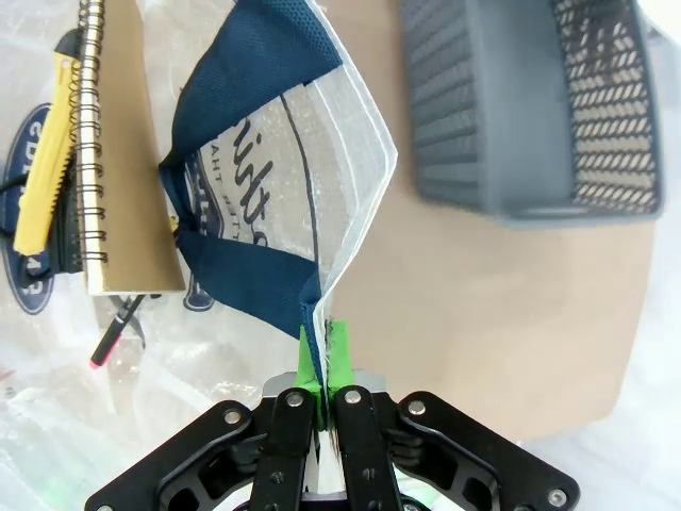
Query: For this image, determine the depth of the surface at (558, 236).
Result: 402 mm
Query: For this image, determine the depth of the surface at (329, 114).
Result: 121 mm
Query: For this image, determine the depth of the surface at (551, 388).
Result: 436 mm
Query: For this image, determine the depth of the surface at (265, 259).
Result: 180 mm
Query: For this image, determine the depth of the surface at (477, 309).
Result: 390 mm
Query: For this image, determine the depth of the surface at (252, 429).
Result: 92 mm
Query: For the log: distance between the surface at (265, 259) and the surface at (252, 429)?
Result: 100 mm
Query: How far is the surface at (469, 319) from where the picture was taken?
Result: 390 mm
